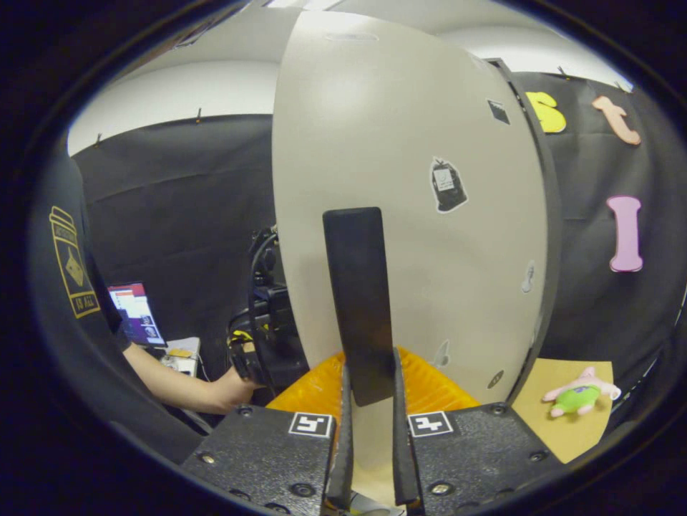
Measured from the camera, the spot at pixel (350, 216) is 11 centimeters away.
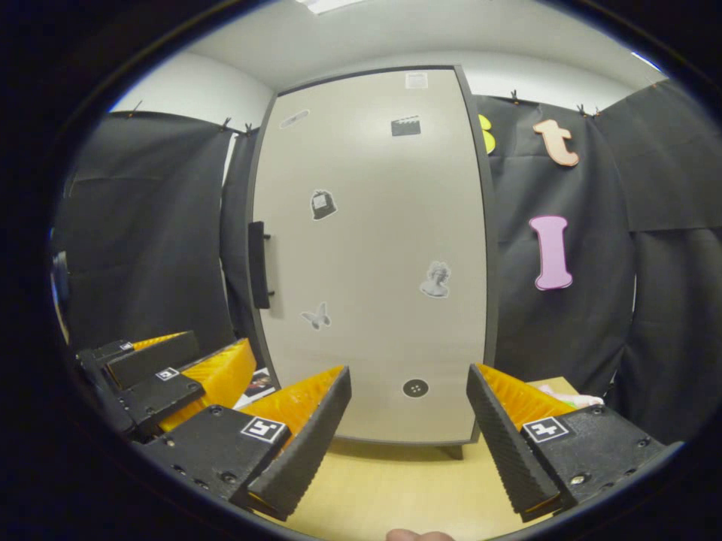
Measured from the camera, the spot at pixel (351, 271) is 34 centimeters away.
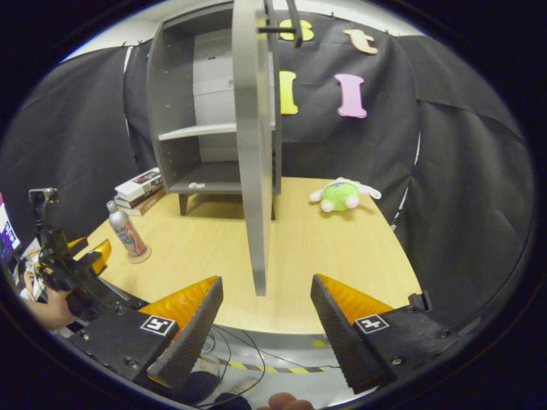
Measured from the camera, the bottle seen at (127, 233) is 34 centimeters away.
